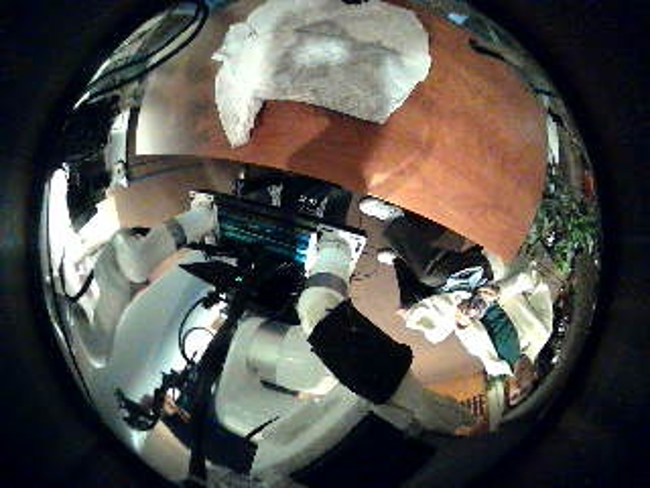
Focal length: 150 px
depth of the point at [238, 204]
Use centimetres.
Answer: The depth is 41.5 centimetres.
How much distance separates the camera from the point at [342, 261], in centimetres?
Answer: 35.6 centimetres, roughly.
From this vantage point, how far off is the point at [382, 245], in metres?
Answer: 1.122 metres.
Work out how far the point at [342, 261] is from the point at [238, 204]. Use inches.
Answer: It comes to 13.2 inches.
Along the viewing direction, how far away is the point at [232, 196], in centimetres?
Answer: It's about 43.8 centimetres away.
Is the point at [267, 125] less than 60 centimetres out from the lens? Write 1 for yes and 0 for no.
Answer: 1
